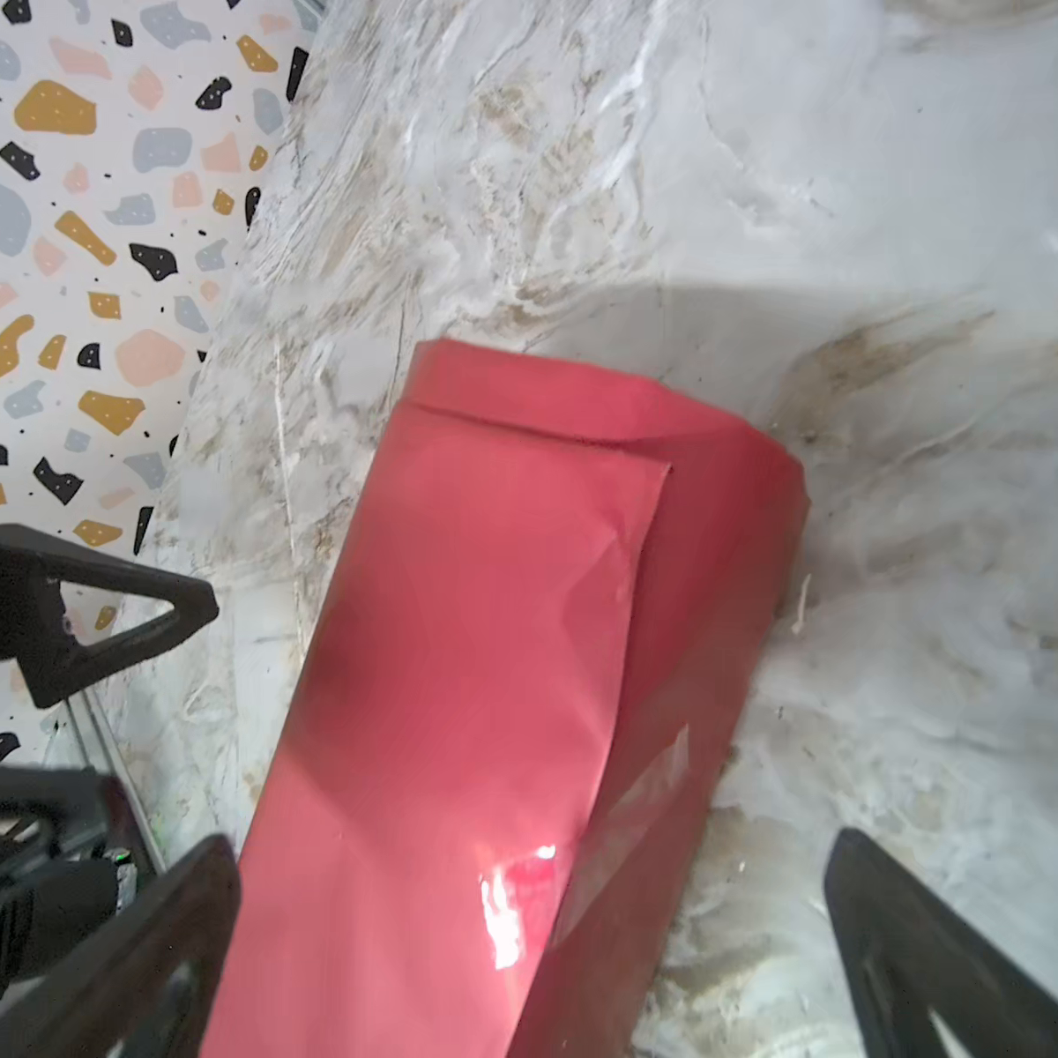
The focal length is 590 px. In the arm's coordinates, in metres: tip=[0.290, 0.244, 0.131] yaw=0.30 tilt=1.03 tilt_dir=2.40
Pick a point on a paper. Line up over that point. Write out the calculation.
Paper: pixel (504, 659)
Spot straight below the gripper: (776, 815)
Error right in the image ~ -0.035 m
Error up in the image ~ 0.037 m
Image right, in the arm's axes = (cos(yaw), sin(yaw)) = (cos(0.30), sin(0.30)) = (0.955, 0.296)
Image up, in the arm's axes = (-sin(yaw), cos(yaw)) = (-0.296, 0.955)
Move = error right * image right + error up * image up = -0.035 * (0.955, 0.296) + 0.037 * (-0.296, 0.955) = (-0.044, 0.025) m
New position = tip + move = (0.290, 0.244) + (-0.044, 0.025) = (0.246, 0.269) m
Distance to move = sqrt((-0.044)**2 + 0.025**2) = 0.051 m
Lined up before the move (within 0.02 m)? 0.051 >= 0.02, so no
